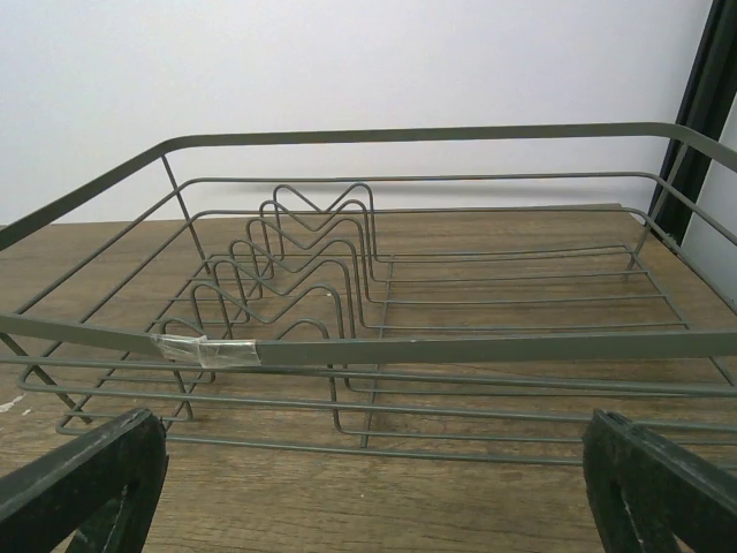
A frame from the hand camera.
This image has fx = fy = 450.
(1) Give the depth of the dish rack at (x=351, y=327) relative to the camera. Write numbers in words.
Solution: Thirty-one centimetres.
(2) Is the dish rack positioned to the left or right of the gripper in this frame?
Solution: Left.
